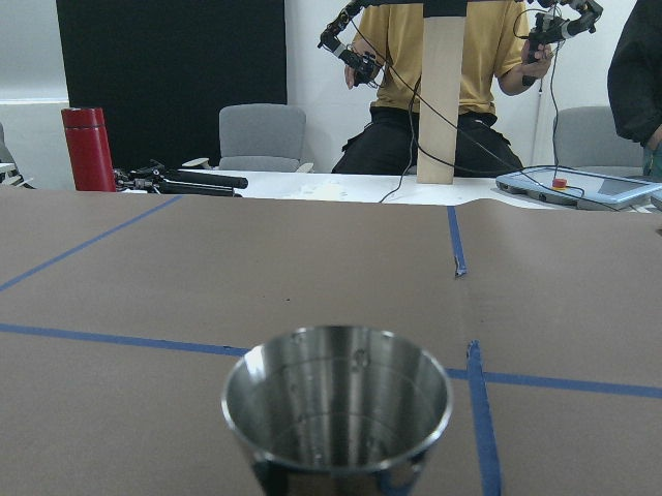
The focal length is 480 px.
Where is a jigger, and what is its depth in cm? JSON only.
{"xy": [336, 410], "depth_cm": 12.2}
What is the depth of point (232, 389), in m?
0.104
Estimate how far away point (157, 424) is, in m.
0.262
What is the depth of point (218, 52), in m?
2.344
